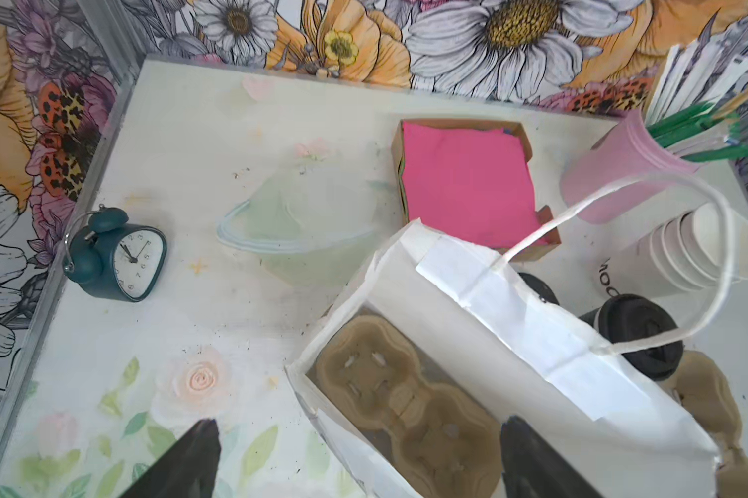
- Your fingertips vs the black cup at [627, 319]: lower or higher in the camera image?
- The fingertips are lower in the camera image.
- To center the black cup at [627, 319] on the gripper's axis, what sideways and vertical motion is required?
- You'd move 291 millimetres to the right and 141 millimetres down.
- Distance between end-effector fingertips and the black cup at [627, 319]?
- It measures 399 millimetres.
